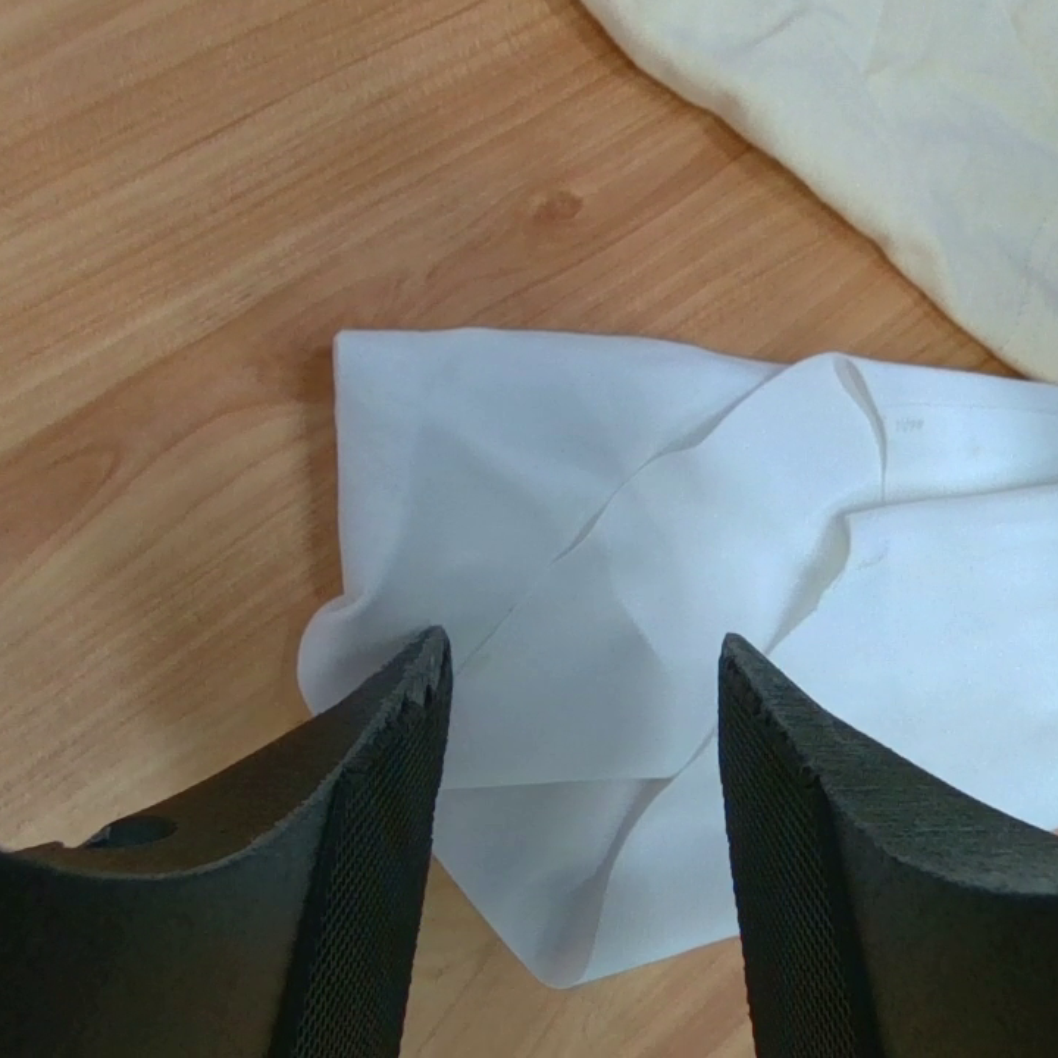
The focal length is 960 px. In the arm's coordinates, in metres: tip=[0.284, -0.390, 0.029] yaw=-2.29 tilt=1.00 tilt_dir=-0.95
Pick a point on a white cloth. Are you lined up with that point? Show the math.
White cloth: pixel (622, 497)
Where the gripper would land if it went straight down: (557, 656)
Error right in the image: about 0.011 m
Error up in the image: about 0.027 m
Image right, in the arm's axes = (cos(yaw), sin(yaw)) = (cos(-2.29), sin(-2.29)) = (-0.659, -0.752)
Image up, in the arm's axes = (-sin(yaw), cos(yaw)) = (0.752, -0.659)
Move = error right * image right + error up * image up = 0.011 * (-0.659, -0.752) + 0.027 * (0.752, -0.659) = (0.013, -0.026) m
Goal = tip + move = (0.284, -0.390) + (0.013, -0.026) = (0.297, -0.416) m
Distance to move = sqrt(0.013^2 + (-0.026)^2) = 0.029 m
Lined up (within 0.02 m)? 0.029 >= 0.02, so no
